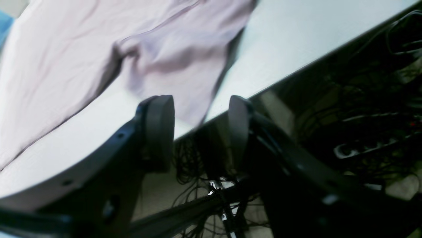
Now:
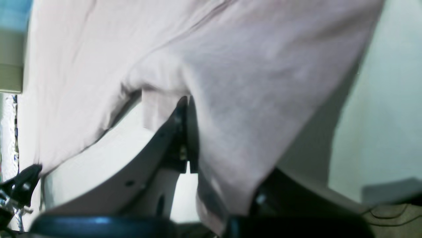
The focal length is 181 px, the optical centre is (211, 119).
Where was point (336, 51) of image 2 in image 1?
[243, 30]
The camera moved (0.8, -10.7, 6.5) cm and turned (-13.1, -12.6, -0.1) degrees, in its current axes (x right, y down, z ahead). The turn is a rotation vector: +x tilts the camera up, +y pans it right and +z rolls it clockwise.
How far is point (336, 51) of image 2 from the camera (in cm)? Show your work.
Match in image 1: (243, 30)
Lens distortion: small
Without the rotation = (243, 30) rotated by (13.1, 12.6, 0.1) degrees = (296, -39)
Disparity in y = -39 - 51 = -90 px
Pixels from centre = -39 - 119 = -158 px
Depth = (focal length * move down - pixels from centre * move ahead) / disparity = (181 * (-10.7) - (-158) * 6.5) / (-90) = (-1936.7 - (-1027)) / (-90) = -909.7 / (-90) = 10.1 cm
